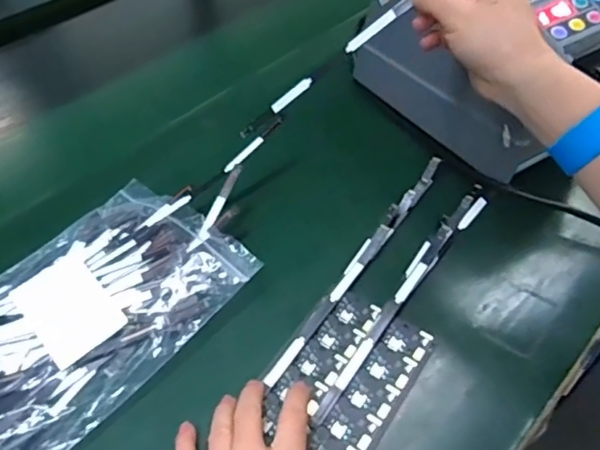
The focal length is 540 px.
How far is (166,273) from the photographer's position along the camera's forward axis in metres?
0.365

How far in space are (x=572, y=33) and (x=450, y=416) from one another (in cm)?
25.0

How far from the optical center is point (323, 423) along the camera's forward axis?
0.314 meters

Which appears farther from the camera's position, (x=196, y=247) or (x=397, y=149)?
(x=397, y=149)

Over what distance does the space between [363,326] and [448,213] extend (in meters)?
0.123

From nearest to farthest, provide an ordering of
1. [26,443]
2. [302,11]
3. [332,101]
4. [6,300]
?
[26,443] → [6,300] → [332,101] → [302,11]

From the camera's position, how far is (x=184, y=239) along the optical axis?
1.226ft

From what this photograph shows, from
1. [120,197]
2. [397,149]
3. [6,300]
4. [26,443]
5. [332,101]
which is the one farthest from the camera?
[332,101]

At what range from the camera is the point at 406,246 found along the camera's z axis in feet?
1.310

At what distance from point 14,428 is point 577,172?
349 mm

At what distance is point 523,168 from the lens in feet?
1.368

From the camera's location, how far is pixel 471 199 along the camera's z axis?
42.5 centimetres

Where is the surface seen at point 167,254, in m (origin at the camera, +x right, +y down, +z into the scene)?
(-0.091, 0.020, 0.371)

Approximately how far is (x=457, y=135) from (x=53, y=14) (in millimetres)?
1404

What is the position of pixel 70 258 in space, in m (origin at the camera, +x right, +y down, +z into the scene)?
(-0.163, 0.023, 0.378)

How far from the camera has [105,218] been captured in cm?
41.6

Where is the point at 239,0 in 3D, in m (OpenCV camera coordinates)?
(-0.212, -0.790, 1.905)

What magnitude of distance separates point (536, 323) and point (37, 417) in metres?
0.316

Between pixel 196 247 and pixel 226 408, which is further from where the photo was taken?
pixel 196 247

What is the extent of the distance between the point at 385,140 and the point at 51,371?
0.335 m

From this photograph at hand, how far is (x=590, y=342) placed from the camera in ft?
1.162

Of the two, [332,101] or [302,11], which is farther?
[302,11]

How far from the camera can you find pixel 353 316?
362 millimetres
